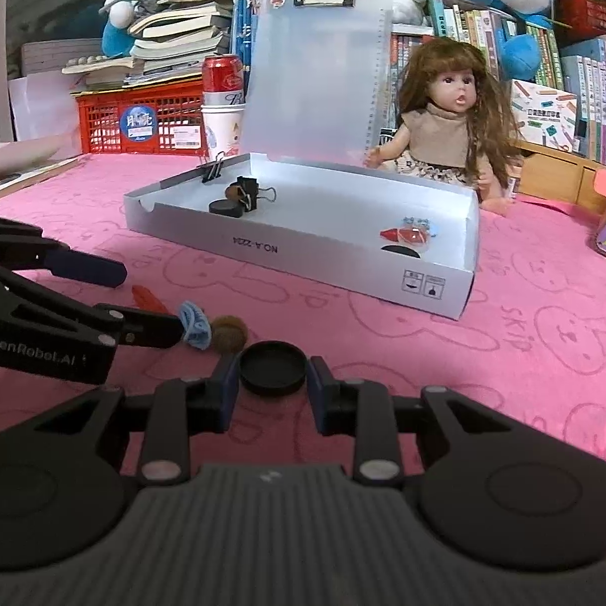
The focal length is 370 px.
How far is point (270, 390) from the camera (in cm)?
16.1
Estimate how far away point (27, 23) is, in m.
0.543
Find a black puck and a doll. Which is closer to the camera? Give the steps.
Black puck: at (271, 366), depth ≈ 16.4 cm
Doll: at (455, 131), depth ≈ 43.6 cm
Depths: 16.4 < 43.6
Closer: black puck
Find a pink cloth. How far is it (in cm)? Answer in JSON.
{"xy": [561, 339], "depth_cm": 19.6}
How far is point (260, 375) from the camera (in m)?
0.161
